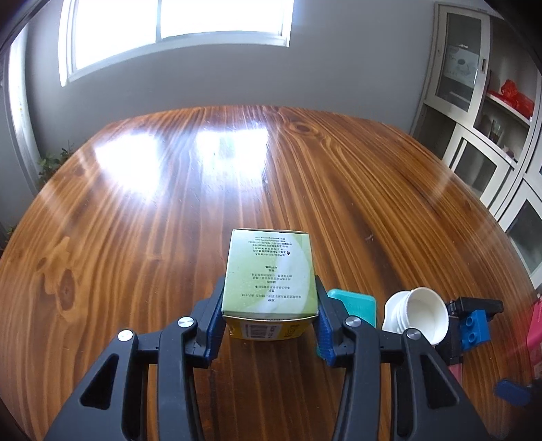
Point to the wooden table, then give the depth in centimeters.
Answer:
(167, 221), 19.3 centimeters

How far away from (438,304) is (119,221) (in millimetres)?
315

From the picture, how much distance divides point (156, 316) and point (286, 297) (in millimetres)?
101

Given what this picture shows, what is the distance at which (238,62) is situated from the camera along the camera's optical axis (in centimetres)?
82.2

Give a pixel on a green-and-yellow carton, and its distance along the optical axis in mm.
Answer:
(270, 279), 96 mm

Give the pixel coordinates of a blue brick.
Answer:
[474,327]

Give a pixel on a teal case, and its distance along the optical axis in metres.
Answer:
(356,301), 0.130 metres

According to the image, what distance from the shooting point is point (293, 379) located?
0.104 meters

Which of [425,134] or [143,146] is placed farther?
[425,134]

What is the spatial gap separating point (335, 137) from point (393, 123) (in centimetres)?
112.2

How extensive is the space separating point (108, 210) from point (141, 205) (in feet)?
0.154

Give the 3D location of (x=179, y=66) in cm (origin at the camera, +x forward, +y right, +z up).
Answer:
(77.1, -44.8, 77.7)

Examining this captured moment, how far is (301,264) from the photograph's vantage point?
0.103 metres

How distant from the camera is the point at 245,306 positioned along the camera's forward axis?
3.41 inches

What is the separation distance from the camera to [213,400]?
3.51 inches

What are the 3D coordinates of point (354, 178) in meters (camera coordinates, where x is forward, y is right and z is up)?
(0.284, 0.121, 0.061)

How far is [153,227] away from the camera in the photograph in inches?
7.26

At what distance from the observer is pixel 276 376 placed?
4.16 inches

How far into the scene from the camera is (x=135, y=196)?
0.711 ft

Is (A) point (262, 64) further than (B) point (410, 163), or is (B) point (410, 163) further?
(A) point (262, 64)

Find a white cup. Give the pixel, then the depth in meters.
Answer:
(421, 315), 0.121 meters

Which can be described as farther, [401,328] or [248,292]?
[401,328]
